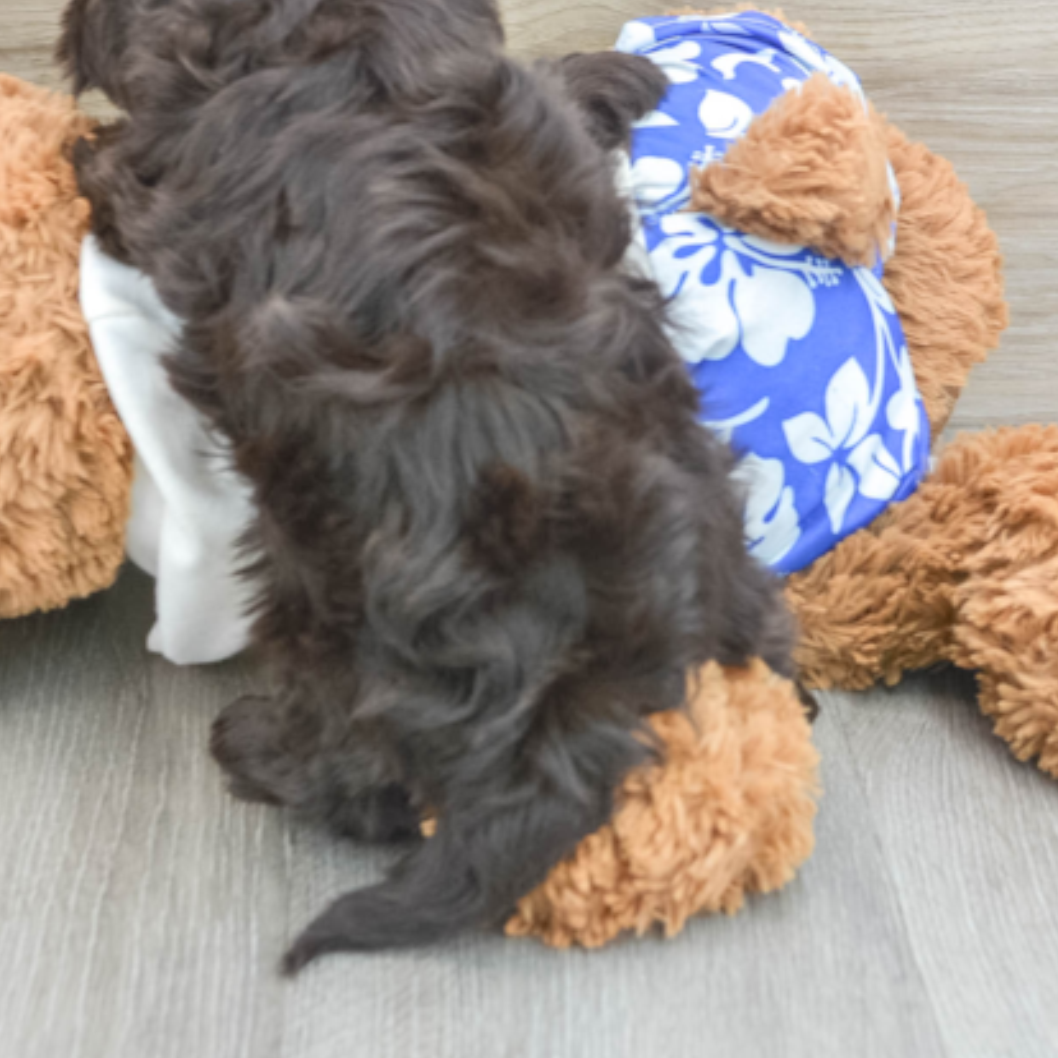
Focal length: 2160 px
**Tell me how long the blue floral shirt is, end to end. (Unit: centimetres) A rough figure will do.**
15 centimetres

